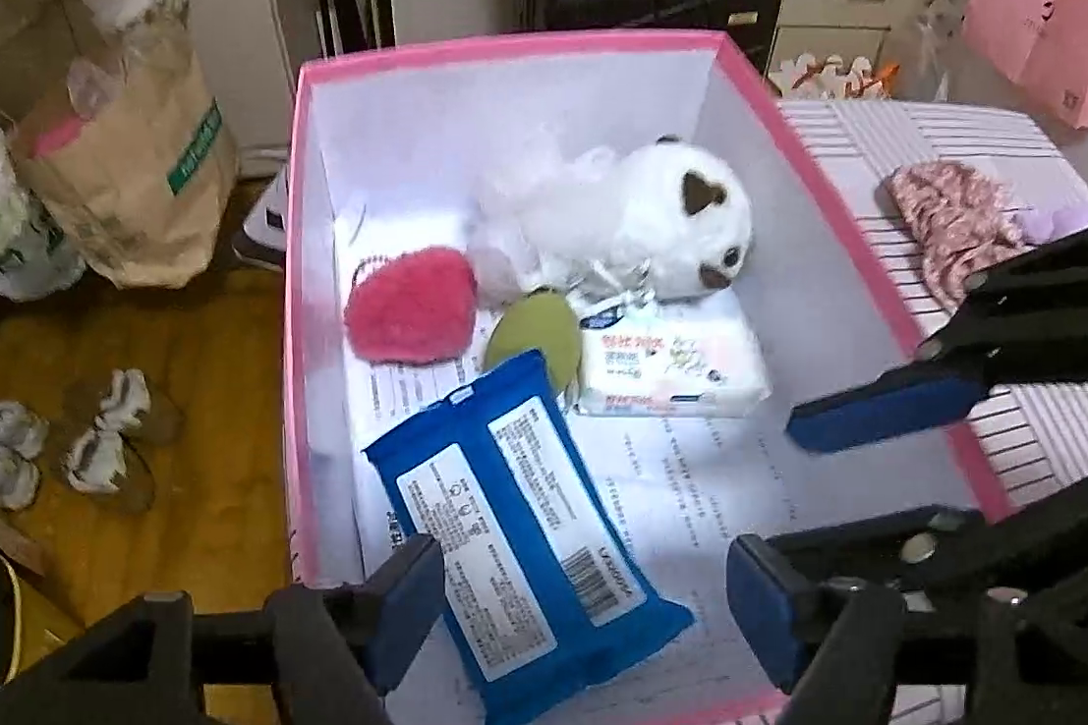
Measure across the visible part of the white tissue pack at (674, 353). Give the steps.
Physical size ≈ 8.2 cm
Edges: (583, 353), (761, 353)
Apparent size = 761 - 583 = 178 px
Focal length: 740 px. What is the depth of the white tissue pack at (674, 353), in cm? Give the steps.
Distance = focal length × physical size / apparent size = 740 × 8.2 / 178 = 34.1 cm
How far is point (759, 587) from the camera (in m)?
0.123
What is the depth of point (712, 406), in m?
0.321
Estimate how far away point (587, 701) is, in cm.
25.3
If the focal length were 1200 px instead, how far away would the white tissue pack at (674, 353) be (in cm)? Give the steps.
Distance = focal length × physical size / apparent size = 1200 × 8.2 / 178 = 55.3 cm
